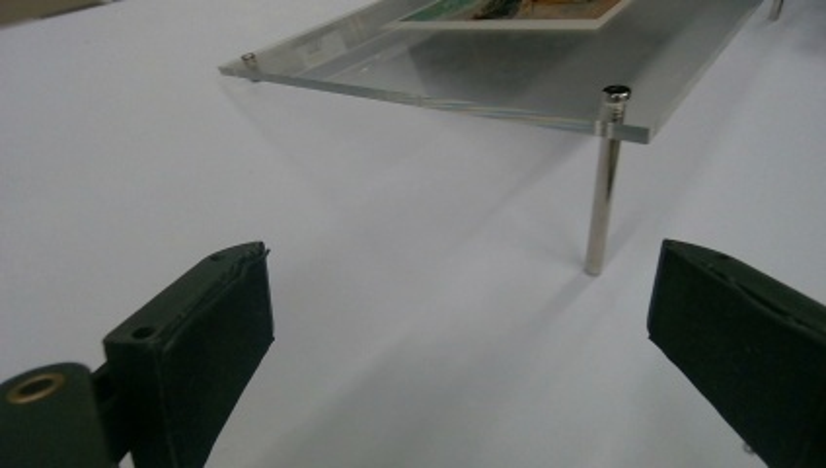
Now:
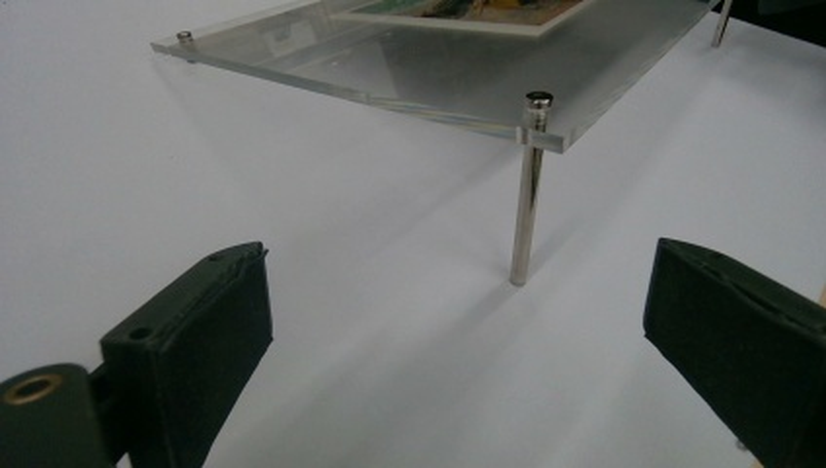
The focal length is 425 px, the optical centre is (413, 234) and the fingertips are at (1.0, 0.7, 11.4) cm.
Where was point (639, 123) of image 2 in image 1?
[701, 106]
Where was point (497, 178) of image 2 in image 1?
[563, 170]
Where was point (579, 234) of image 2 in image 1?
[651, 222]
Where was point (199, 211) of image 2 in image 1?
[280, 217]
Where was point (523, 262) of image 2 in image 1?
[598, 252]
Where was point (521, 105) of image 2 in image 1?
[597, 99]
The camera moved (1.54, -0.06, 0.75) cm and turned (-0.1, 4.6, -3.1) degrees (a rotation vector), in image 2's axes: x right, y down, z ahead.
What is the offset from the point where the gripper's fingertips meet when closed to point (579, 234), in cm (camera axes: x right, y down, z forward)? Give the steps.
Match in image 1: (651, 222)
Lens distortion: small
Corrected for the turn = (651, 222) rotated by (0.1, -4.6, 3.1) degrees = (608, 233)
Shift in x = 608 - 579 = 29 px
Pixels from centre = 608 - 413 = 195 px
Depth = (focal length * move right - pixels from centre * move ahead) / shift = (425 * 1.54 - 195 * 0.75) / 29 = (654.5 - 146.25) / 29 = 508.25 / 29 = 17.5 cm
Right of the camera = (x - centre x) * depth / focal length = (579 - 413) * 17.5 / 425 = 6.8 cm
Down from the camera = (y - centre y) * depth / focal length = (234 - 234) * 17.5 / 425 = 0.0 cm
Offset = (right, down, depth) - fingertips = (6.8, 0.0, 17.5) - (1.0, 0.7, 11.4) = (5.8, -0.7, 6.1) cm
Would closing now pinch that exact spot? no
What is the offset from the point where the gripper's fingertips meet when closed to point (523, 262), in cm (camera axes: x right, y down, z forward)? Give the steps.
Match in image 1: (598, 252)
Lens distortion: small
Corrected for the turn = (598, 252) rotated by (0.1, -4.6, 3.1) degrees = (558, 259)
Shift in x = 558 - 523 = 35 px
Pixels from centre = 558 - 413 = 145 px
Depth = (focal length * move right - pixels from centre * move ahead) / shift = (425 * 1.54 - 145 * 0.75) / 35 = (654.5 - 108.75) / 35 = 545.75 / 35 = 15.6 cm
Right of the camera = (x - centre x) * depth / focal length = (523 - 413) * 15.6 / 425 = 4.0 cm
Down from the camera = (y - centre y) * depth / focal length = (262 - 234) * 15.6 / 425 = 1.0 cm
Offset = (right, down, depth) - fingertips = (4.0, 1.0, 15.6) - (1.0, 0.7, 11.4) = (3.0, 0.3, 4.2) cm
Would closing now pinch that exact spot? no
